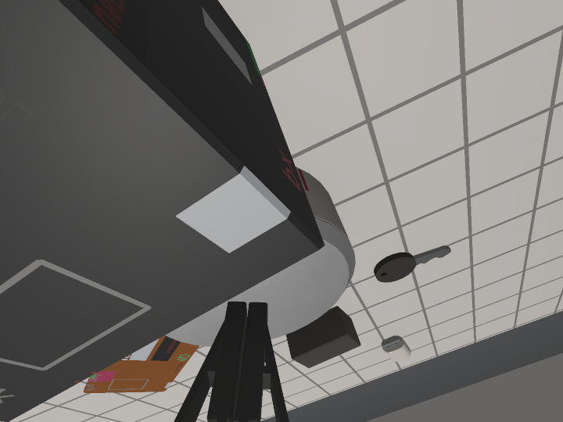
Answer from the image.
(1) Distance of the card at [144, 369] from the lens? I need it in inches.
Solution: Close to 9.4 inches.
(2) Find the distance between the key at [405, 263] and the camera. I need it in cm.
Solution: Estimated at 20.8 centimeters.
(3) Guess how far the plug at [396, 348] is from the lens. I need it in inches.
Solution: 11.1 inches.
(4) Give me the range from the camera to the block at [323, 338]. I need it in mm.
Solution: 226 millimeters, roughly.
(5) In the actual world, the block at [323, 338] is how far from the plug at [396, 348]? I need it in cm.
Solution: 8.8 centimeters or so.
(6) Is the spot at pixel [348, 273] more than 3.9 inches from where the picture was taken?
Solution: Yep
